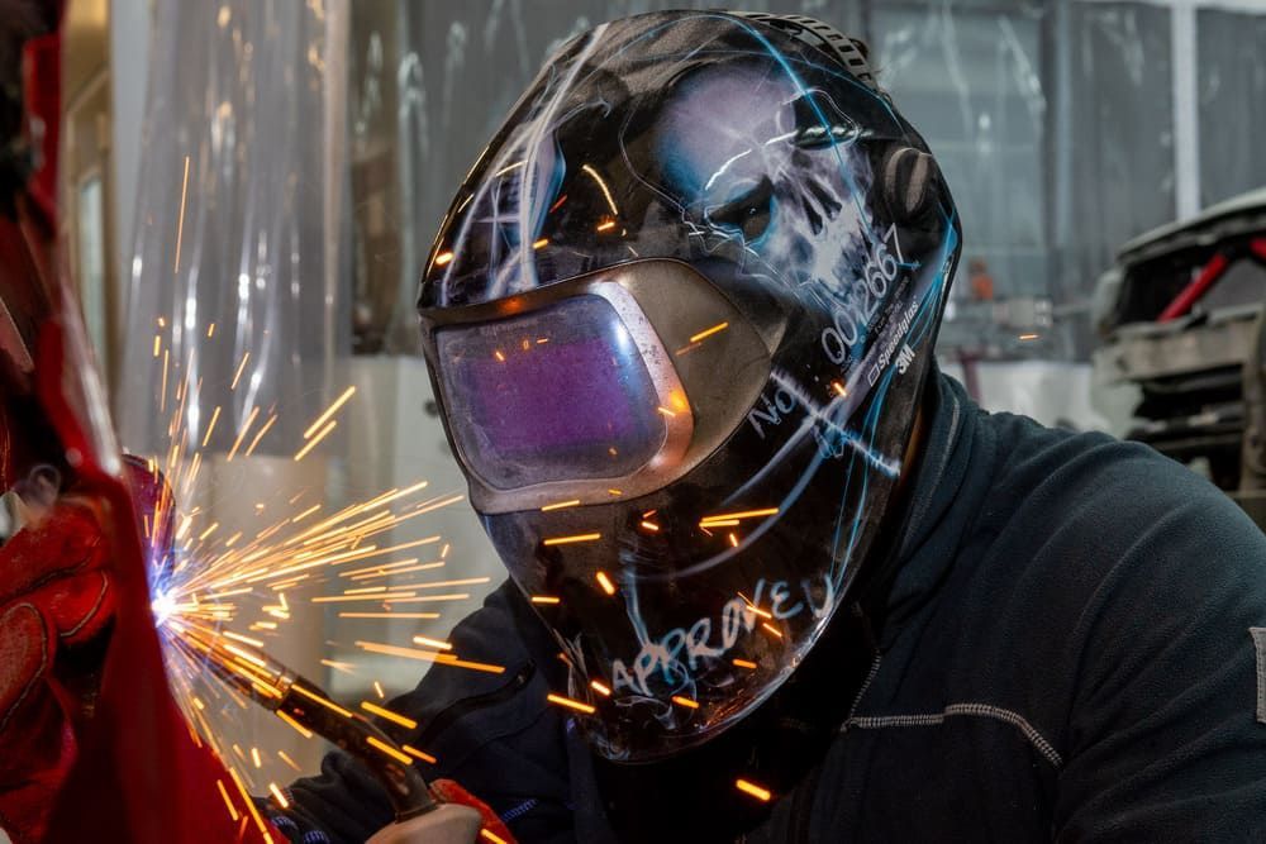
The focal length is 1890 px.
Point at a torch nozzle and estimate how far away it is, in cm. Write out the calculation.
Location: (315, 716)
Opposite edges: (186, 630), (434, 800)
Size in pixels = √((434 − 186)² + (800 − 630)²) = 301 px
Actual size ≈ 12.6 cm
Depth = focal length × actual size / size in pixels = 1890 × 12.6 / 301 = 79.1 cm
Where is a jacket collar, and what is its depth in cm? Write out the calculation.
Location: (940, 500)
Opposite edges: (884, 649), (965, 391)
Size in pixels = √((965 − 884)² + (649 − 391)²) = 270 px
Actual size ≈ 12.6 cm
Depth = focal length × actual size / size in pixels = 1890 × 12.6 / 270 = 88.2 cm
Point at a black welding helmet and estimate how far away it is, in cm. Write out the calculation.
Location: (688, 351)
Opposite edges: (647, 756), (723, 17)
Size in pixels = √((723 − 647)² + (756 − 17)²) = 743 px
Actual size ≈ 32.5 cm
Depth = focal length × actual size / size in pixels = 1890 × 32.5 / 743 = 82.7 cm
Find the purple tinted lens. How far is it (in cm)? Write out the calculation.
Location: (551, 395)
Opposite edges: (444, 380), (657, 413)
Size in pixels = √((657 − 444)² + (413 − 380)²) = 216 px
Actual size ≈ 9.3 cm
Depth = focal length × actual size / size in pixels = 1890 × 9.3 / 216 = 81.4 cm
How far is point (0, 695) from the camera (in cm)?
65.5
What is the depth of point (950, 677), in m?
0.84
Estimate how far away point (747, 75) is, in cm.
85.6
